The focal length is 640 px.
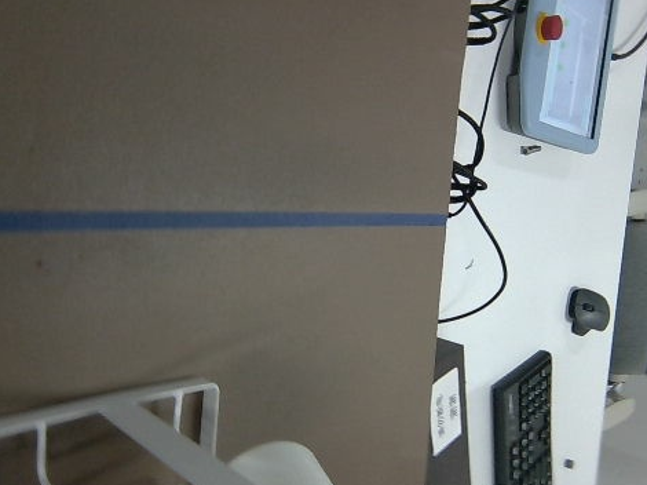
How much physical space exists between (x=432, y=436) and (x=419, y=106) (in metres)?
0.340

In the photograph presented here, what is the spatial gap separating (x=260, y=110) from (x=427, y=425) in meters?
0.332

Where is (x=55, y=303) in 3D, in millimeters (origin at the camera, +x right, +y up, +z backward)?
(-135, -31, -323)

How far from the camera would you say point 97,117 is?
32.3 cm

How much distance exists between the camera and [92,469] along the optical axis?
348 millimetres

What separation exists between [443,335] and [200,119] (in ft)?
1.597

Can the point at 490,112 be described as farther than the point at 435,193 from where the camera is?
Yes

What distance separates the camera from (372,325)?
1.645ft

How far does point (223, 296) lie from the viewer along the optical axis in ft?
1.299

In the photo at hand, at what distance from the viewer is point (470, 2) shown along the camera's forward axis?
52.5cm

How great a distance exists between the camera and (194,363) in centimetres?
38.8

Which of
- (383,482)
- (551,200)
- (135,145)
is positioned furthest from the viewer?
(551,200)

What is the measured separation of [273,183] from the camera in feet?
1.345

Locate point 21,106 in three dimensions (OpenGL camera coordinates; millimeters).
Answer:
(-141, 63, -297)

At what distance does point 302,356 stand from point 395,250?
11.9 centimetres

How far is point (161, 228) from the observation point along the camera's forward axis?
359 mm

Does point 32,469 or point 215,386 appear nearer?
point 32,469

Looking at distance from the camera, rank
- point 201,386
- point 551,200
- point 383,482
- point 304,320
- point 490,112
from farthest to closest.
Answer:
point 551,200, point 490,112, point 383,482, point 304,320, point 201,386

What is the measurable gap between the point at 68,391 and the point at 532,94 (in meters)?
0.632

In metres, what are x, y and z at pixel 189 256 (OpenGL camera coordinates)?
(-0.079, -0.008, -0.374)

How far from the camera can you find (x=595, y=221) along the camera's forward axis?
1.019 metres

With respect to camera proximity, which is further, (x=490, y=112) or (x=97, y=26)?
(x=490, y=112)

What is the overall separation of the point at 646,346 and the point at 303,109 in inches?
60.84
